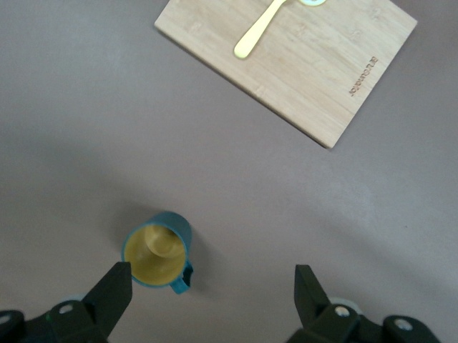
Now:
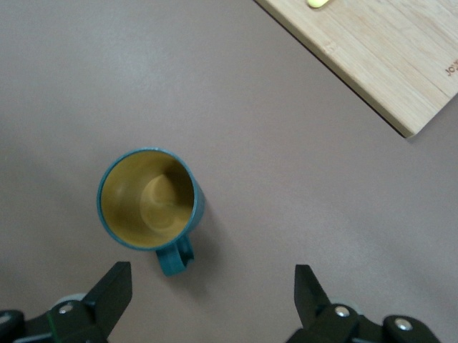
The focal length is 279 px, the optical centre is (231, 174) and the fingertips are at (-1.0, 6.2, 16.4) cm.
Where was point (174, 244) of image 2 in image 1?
[179, 276]
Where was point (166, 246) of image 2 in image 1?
[176, 280]
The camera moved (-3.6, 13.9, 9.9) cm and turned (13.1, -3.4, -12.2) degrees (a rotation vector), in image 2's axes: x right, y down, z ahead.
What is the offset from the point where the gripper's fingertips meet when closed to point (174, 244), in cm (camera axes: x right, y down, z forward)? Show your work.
In image 1: (179, 276)
Lens distortion: small
Corrected for the turn = (179, 276) rotated by (-13.1, 3.4, 12.2) degrees = (161, 340)
Parallax in y = 340 - 244 = 96 px
Pixels from centre = 340 - 174 = 166 px
Depth = (focal length * move down - pixels from centre * move ahead) / parallax = (279 * 13.9 - 166 * 9.9) / 96 = (3878.1 - 1643.4) / 96 = 2234.7 / 96 = 23.3 cm
Right of the camera = (x - centre x) * depth / focal length = (174 - 231) * 23.3 / 279 = -4.8 cm
Down from the camera = (y - centre y) * depth / focal length = (244 - 174) * 23.3 / 279 = 5.8 cm
Offset = (right, down, depth) - fingertips = (-4.8, 5.8, 23.3) - (-1.0, 6.2, 16.4) = (-3.8, -0.4, 6.9) cm
Between the fingers? no
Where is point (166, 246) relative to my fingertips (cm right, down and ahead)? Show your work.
In image 1: (176, 280)
Lens distortion: small
Corrected for the turn = (176, 280) rotated by (-13.1, 3.4, 12.2) degrees = (157, 344)
Parallax in y = 344 - 246 = 98 px
Pixels from centre = 344 - 174 = 170 px
Depth = (focal length * move down - pixels from centre * move ahead) / parallax = (279 * 13.9 - 170 * 9.9) / 98 = (3878.1 - 1683) / 98 = 2195.1 / 98 = 22.4 cm
Right of the camera = (x - centre x) * depth / focal length = (166 - 231) * 22.4 / 279 = -5.2 cm
Down from the camera = (y - centre y) * depth / focal length = (246 - 174) * 22.4 / 279 = 5.8 cm
Offset = (right, down, depth) - fingertips = (-5.2, 5.8, 22.4) - (-1.0, 6.2, 16.4) = (-4.2, -0.4, 6.0) cm
Between the fingers? no
